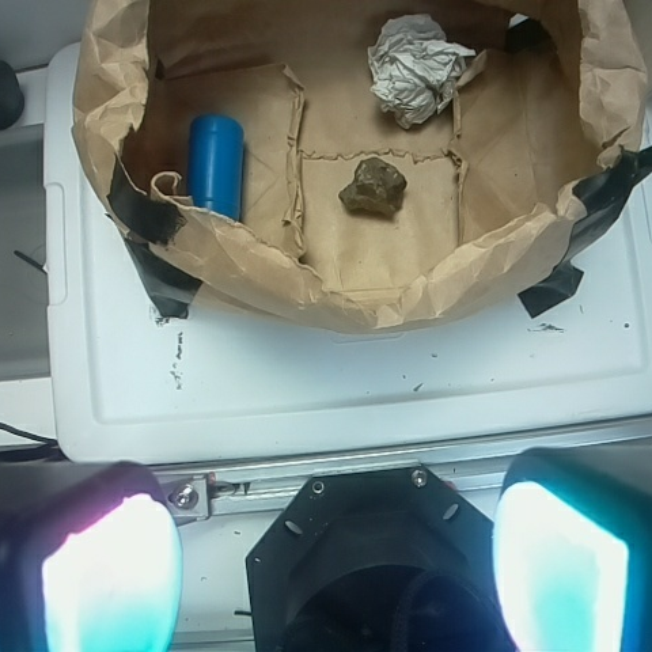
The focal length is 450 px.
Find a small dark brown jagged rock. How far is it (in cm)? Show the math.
Pixel: (375, 185)
Edges: (360, 215), (393, 165)
Apparent span = √((393 - 360)² + (215 - 165)²) = 60 px
Physical span ≈ 3.7 cm
Depth = focal length · physical span / apparent span = 450 · 3.7 / 60 = 27.8 cm
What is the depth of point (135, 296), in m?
0.287
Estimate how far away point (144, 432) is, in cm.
28.1
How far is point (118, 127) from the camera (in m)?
0.173
